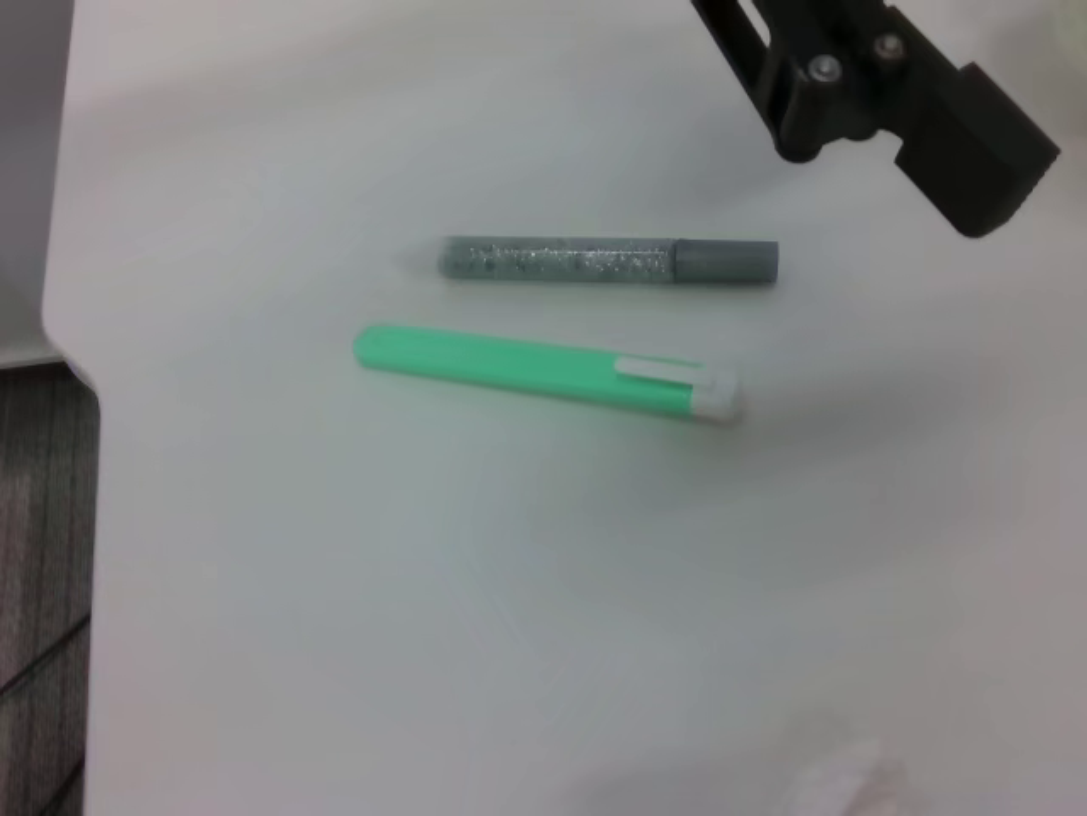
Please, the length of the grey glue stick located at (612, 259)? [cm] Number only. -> 11.4
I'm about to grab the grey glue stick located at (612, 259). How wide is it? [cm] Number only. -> 1.5
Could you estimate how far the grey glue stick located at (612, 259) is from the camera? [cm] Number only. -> 33.7
